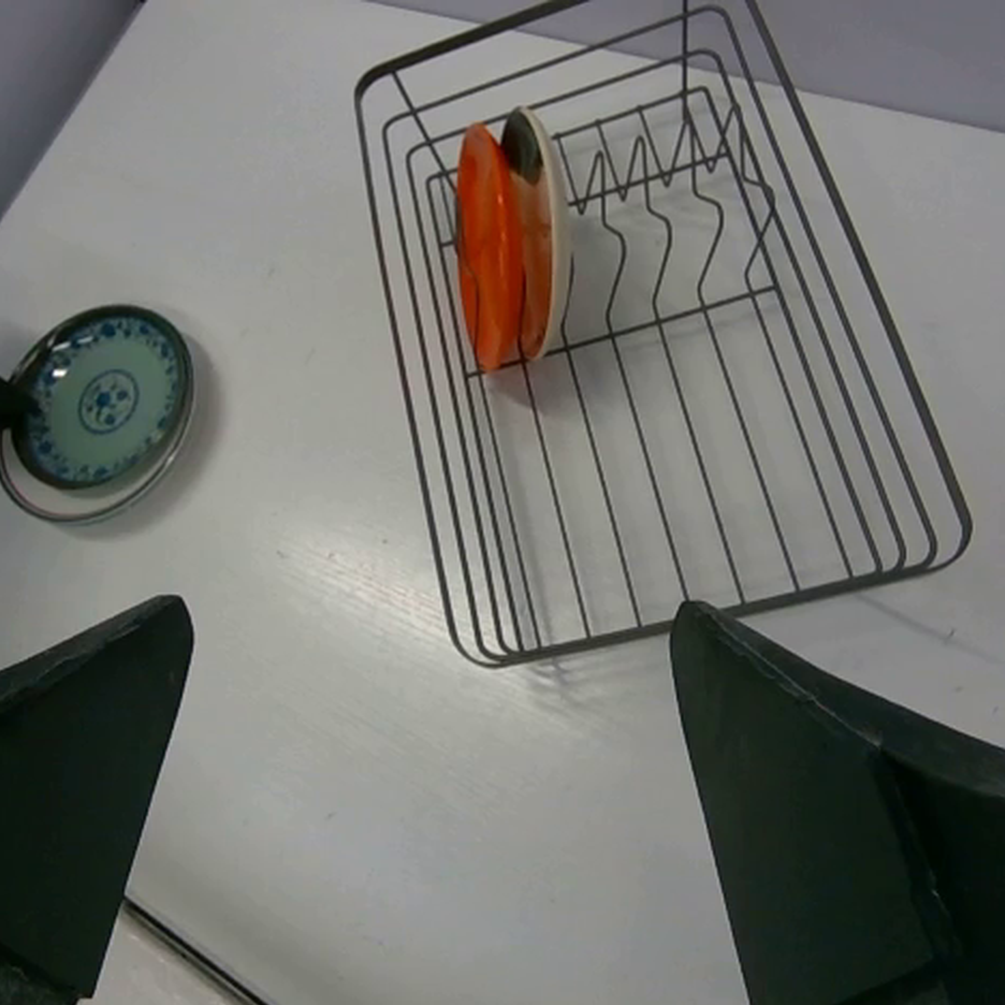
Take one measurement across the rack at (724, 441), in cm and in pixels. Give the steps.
True size ≈ 31.6 cm
Edge pixels: (398, 364), (865, 260)
Apparent size = √((865 - 398)² + (364 - 260)²) = 478 px
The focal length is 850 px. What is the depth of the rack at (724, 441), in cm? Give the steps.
Depth = focal length × true size / apparent size = 850 × 31.6 / 478 = 56.2 cm
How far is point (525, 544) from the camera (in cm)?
54.4
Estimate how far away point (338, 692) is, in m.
0.548
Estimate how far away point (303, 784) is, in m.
0.536
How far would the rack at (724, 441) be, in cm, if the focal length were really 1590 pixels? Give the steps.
Depth = focal length × true size / apparent size = 1590 × 31.6 / 478 = 105.1 cm
